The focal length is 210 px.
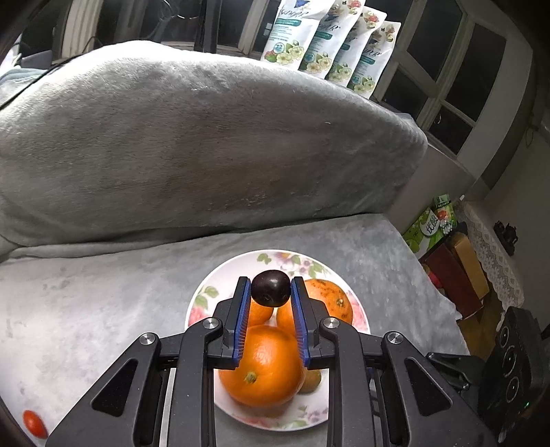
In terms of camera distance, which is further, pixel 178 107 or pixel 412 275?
pixel 412 275

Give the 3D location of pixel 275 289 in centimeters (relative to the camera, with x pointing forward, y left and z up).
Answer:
(11.4, -0.2, -3.4)

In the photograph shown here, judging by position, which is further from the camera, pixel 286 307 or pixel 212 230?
pixel 212 230

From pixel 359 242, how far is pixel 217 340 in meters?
0.301

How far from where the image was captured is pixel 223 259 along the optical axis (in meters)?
0.236

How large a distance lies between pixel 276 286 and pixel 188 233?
0.160 meters

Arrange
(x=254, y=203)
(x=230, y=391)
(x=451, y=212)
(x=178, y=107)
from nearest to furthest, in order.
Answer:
(x=230, y=391) → (x=178, y=107) → (x=254, y=203) → (x=451, y=212)

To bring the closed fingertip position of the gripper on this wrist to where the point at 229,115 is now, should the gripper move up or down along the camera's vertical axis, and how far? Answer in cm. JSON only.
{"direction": "up", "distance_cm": 12.6}

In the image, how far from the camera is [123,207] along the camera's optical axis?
0.164m

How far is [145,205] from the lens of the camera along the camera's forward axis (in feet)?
0.576

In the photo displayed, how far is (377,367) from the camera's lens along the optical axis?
2.41 inches

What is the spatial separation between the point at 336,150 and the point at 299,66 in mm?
220

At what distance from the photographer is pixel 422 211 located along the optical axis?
0.615m

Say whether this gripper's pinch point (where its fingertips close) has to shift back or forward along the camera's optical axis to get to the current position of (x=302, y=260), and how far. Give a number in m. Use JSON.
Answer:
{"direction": "forward", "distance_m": 0.100}

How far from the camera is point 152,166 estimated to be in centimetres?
14.9

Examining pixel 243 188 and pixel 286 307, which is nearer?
pixel 286 307

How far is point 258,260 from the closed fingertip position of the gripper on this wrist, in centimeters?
8.7

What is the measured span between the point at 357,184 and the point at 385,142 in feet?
0.266

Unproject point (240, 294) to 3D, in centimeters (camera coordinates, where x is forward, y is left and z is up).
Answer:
(10.1, 1.5, -3.3)

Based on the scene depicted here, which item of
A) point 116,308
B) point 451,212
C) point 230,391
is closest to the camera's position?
point 230,391

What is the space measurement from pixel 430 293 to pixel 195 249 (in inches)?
15.33

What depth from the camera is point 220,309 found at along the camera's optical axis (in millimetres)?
91

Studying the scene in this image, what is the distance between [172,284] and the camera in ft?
0.641

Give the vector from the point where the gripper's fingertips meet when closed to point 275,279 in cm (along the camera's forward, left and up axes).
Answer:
(-1.3, -0.3, 0.6)

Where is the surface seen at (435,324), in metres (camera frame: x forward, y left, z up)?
(0.240, -0.268, -0.157)

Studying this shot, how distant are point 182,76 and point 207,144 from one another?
63 mm

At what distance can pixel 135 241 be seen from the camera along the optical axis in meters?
0.212
